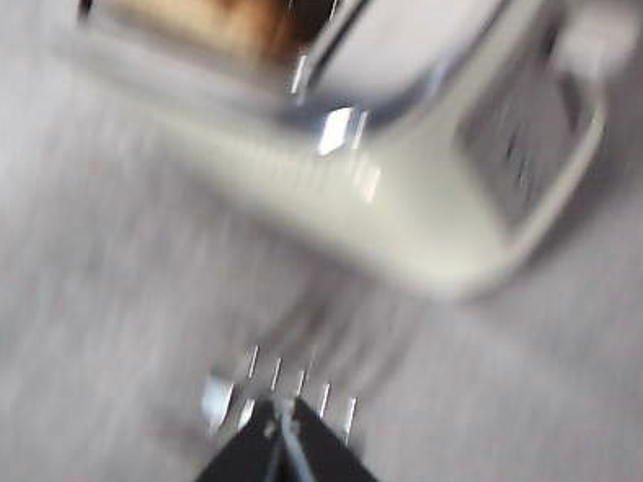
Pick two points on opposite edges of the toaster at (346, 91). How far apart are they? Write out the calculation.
Actual size ≈ 23.6 cm
Endpoints: (118, 91), (603, 91)
Size in the image = 603 - 118 = 485 px
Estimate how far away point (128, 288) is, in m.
0.524
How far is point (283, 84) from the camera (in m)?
0.280
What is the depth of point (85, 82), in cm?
63.5
